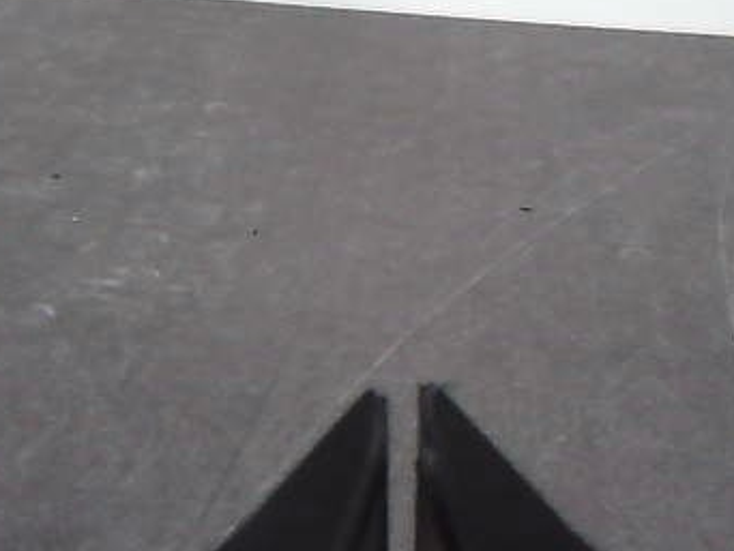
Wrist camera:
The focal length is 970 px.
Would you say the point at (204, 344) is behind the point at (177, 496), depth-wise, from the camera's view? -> yes
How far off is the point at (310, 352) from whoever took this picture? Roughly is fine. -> around 0.37 meters
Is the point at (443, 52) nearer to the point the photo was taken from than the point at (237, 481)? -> no
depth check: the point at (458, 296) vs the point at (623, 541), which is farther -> the point at (458, 296)
